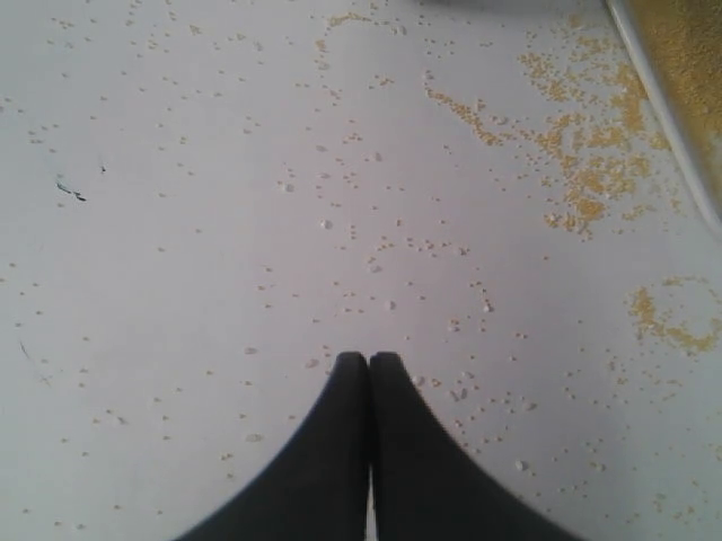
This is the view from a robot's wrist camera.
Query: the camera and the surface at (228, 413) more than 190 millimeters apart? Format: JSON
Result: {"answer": true}
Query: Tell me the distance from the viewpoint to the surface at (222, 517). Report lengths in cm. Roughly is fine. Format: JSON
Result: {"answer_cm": 6}
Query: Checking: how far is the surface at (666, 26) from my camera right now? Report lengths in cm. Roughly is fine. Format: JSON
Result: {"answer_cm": 32}
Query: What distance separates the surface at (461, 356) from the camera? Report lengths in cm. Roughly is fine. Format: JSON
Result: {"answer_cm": 27}
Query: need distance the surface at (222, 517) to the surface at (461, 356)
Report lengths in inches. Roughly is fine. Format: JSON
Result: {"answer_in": 8}
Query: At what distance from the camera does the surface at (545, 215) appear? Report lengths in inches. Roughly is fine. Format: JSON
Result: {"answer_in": 11}
